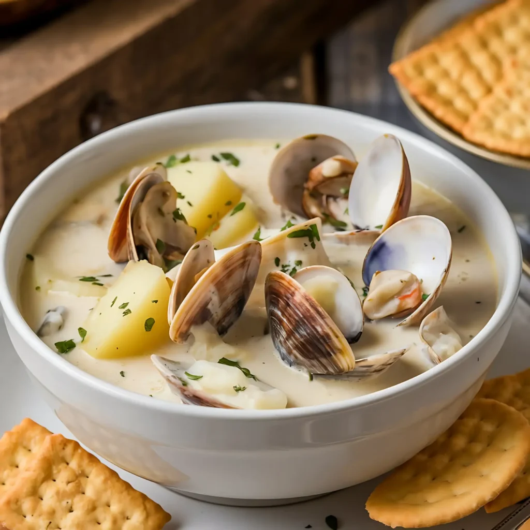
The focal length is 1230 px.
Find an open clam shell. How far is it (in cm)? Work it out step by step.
Pixel: (413, 256)
Endpoints: (406, 217), (424, 315)
Apparent span = sqrt((424 - 406)^2 + (315 - 217)^2) = 100 px
True span: about 3.1 cm
Distance = focal length * true span / apparent span = 1230 * 3.1 / 100 = 38.1 cm
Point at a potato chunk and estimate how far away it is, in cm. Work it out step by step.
Pixel: (130, 314)
Endpoints: (99, 358), (160, 269)
Apparent span = sqrt((160 - 99)^2 + (358 - 269)^2) = 108 px
True span: about 3.2 cm
Distance = focal length * true span / apparent span = 1230 * 3.2 / 108 = 36.4 cm
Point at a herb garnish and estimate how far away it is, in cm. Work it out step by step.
Pixel: (237, 366)
Endpoints: (220, 358), (257, 379)
Apparent span = sqrt((257 - 220)^2 + (379 - 358)^2) = 43 px
True span: about 1.2 cm
Distance = focal length * true span / apparent span = 1230 * 1.2 / 43 = 34.3 cm
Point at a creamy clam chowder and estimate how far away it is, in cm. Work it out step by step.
Pixel: (264, 276)
Endpoints: (23, 283), (490, 268)
Apparent span = sqrt((490 - 23)^2 + (283 - 268)^2) = 467 px
True span: about 14.4 cm
Distance = focal length * true span / apparent span = 1230 * 14.4 / 467 = 37.9 cm
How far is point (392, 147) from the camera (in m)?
0.403
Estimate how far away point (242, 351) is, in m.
0.361
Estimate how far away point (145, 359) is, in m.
0.362
